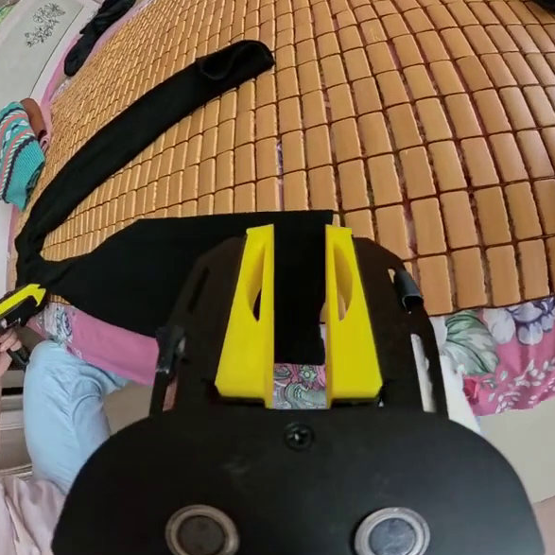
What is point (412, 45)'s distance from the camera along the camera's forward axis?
0.143m

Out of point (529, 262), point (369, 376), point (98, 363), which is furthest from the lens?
point (98, 363)

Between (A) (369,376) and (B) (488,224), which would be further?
(B) (488,224)

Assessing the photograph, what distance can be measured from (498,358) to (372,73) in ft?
0.769

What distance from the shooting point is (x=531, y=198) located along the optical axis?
11.3 centimetres

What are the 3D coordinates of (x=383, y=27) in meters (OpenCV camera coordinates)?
(0.093, -0.221, 0.155)

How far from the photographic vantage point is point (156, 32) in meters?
0.351

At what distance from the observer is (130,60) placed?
1.260 feet

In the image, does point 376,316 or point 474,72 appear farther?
point 474,72

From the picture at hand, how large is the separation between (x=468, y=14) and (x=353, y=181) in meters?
0.204

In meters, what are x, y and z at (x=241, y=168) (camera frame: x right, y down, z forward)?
(-0.032, -0.092, 0.214)

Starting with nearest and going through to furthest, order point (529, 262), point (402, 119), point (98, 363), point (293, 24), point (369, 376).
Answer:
point (369, 376) < point (529, 262) < point (402, 119) < point (293, 24) < point (98, 363)

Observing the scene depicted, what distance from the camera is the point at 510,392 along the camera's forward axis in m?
0.134

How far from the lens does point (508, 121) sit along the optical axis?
4.56 inches

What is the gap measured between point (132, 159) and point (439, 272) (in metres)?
0.377

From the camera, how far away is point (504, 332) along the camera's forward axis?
12.9 centimetres

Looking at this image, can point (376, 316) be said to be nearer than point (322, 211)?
Yes

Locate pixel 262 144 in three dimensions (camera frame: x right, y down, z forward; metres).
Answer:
(-0.015, -0.112, 0.205)

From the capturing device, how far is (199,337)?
7.6cm

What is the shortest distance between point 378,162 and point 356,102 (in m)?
0.057

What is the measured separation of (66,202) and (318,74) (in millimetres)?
485

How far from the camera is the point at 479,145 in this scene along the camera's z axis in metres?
0.128

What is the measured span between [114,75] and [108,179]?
1.034 ft
